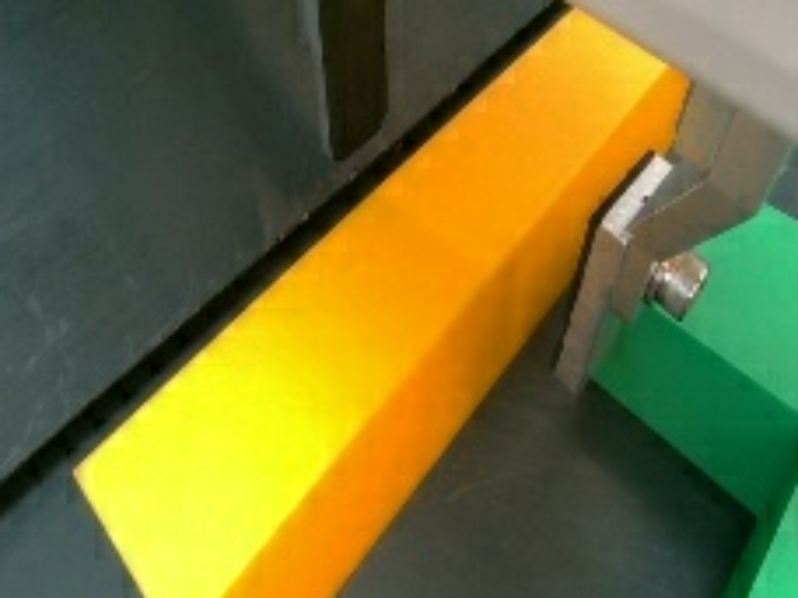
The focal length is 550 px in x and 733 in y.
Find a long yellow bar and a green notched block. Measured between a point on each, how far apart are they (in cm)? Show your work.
Long yellow bar: pixel (250, 491), depth ≈ 10.0 cm
Green notched block: pixel (768, 386), depth ≈ 11.5 cm
Offset across the image ≈ 10.6 cm
Depth offset = 11.5 − 10.0 = 1.5 cm
Distance = √(offset across the image² + depth offset²) = √(10.6² + 1.5²) = 10.7 cm
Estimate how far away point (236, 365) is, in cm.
11.5
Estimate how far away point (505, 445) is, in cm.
14.5
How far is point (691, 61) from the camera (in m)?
0.06
